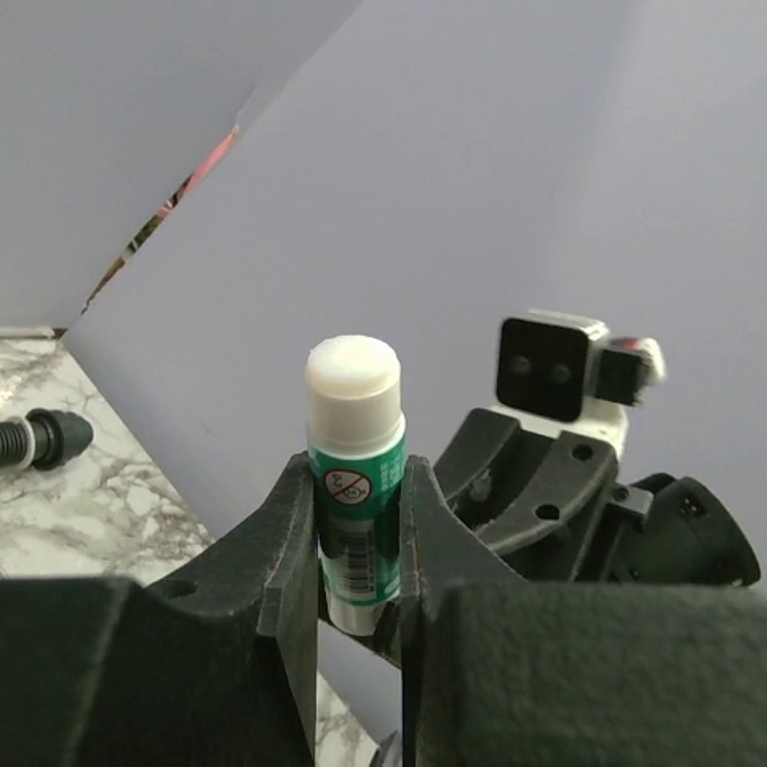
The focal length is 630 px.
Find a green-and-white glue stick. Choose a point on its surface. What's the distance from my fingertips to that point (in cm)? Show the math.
Where the fingertips would meet: pixel (365, 470), depth ≈ 14.9 cm
Green-and-white glue stick: pixel (353, 422), depth ≈ 11.3 cm
Ahead = object depth - fingertip depth = 11.3 - 14.9 = -3.6 cm
Right of the fingertips ≈ 0.0 cm
Down from the fingertips ≈ -1.3 cm
Straight-line distance = √(ahead² + right² + down²) = √((-3.6)² + 0.0² + (-1.3)²) = 3.8 cm
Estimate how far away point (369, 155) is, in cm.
79.7
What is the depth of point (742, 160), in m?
0.679
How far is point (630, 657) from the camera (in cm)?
3.2
